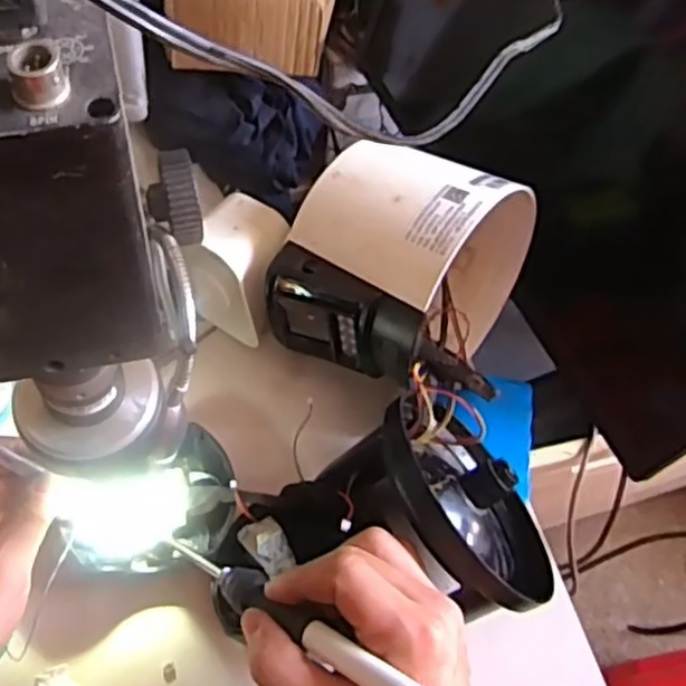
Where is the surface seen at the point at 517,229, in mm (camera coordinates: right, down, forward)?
(113, -76, 520)

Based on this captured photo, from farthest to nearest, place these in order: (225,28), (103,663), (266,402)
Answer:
(225,28) > (266,402) > (103,663)

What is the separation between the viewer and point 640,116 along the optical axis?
1.14 meters

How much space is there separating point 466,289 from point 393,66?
595 millimetres

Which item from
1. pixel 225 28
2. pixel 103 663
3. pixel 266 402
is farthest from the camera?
pixel 225 28

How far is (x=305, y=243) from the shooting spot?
0.45 metres

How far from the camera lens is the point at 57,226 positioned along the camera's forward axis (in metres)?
0.16

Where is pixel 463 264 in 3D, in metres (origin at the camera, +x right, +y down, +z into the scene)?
(0.083, -0.056, 0.553)

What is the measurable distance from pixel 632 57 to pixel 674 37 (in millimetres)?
423

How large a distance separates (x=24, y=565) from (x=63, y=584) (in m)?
0.08

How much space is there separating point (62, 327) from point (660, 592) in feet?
3.11

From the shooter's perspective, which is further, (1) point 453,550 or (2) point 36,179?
(1) point 453,550

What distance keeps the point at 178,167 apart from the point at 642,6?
55.86 inches

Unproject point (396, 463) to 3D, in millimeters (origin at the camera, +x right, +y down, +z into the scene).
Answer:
(26, 63, 395)

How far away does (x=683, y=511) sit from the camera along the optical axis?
99.8 centimetres

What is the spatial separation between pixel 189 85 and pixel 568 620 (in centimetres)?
73.9

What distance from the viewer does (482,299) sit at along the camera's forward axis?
54.1 cm

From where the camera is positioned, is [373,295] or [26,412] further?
[373,295]

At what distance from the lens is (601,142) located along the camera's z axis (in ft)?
3.77

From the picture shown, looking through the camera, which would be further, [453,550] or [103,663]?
[103,663]

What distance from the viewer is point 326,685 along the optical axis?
0.32 m

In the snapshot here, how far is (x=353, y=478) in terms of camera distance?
45.6 cm

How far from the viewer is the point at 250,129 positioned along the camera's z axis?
3.051 feet
